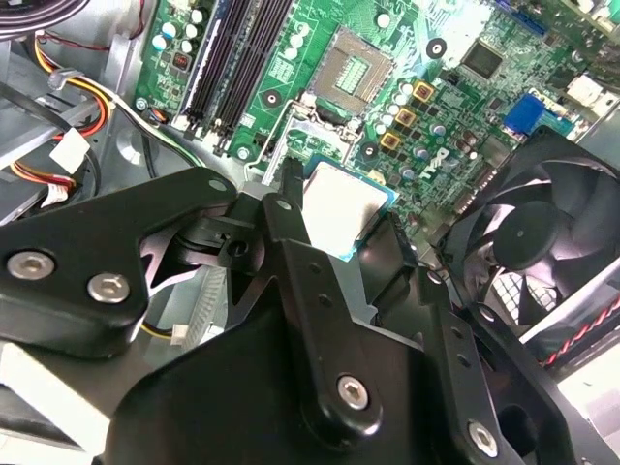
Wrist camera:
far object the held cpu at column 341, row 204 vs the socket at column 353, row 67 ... The socket.
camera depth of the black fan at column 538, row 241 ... 18 cm.
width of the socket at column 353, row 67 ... 4 cm.
